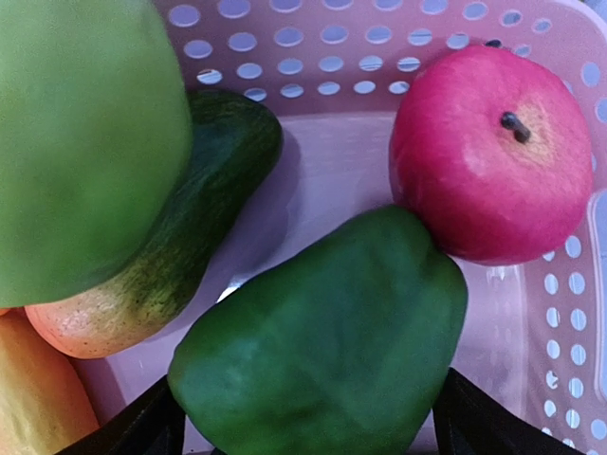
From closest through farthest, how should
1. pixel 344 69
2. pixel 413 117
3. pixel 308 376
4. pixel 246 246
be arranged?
pixel 308 376 → pixel 413 117 → pixel 344 69 → pixel 246 246

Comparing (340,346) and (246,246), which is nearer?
(340,346)

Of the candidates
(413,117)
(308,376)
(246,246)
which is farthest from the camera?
(246,246)

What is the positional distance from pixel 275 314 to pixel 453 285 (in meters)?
0.051

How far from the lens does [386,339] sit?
0.072 metres

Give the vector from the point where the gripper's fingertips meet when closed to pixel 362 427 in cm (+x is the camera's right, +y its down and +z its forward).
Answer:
(1.2, -0.6, -3.0)

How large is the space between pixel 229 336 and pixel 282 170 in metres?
0.085

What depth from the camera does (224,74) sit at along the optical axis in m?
0.104

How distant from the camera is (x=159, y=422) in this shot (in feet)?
0.245

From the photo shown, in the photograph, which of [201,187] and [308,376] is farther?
[201,187]

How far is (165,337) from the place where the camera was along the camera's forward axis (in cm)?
12.5

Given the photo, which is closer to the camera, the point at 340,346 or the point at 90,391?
the point at 340,346

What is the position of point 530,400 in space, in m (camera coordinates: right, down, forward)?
(0.111, 0.086, 0.116)

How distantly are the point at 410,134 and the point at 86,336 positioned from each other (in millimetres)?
118

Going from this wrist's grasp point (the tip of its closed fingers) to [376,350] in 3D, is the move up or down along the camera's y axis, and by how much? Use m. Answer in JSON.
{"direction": "up", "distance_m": 0.023}

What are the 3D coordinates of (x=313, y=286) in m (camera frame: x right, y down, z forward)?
(0.002, 0.013, 0.071)

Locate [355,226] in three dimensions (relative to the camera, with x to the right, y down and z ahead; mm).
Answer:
(13, 0, 84)

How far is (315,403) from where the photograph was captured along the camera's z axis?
6.3 cm

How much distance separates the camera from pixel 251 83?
0.112m

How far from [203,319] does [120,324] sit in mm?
36

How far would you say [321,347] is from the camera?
6.7cm

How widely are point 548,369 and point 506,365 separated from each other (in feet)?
0.071

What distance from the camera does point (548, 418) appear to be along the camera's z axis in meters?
0.101

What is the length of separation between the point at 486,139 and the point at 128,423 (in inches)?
4.56

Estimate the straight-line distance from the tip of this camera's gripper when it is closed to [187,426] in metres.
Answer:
0.071

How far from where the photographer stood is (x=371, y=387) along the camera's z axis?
0.067 metres

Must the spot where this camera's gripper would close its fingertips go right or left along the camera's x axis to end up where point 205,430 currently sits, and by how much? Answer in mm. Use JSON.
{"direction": "left", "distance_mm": 25}
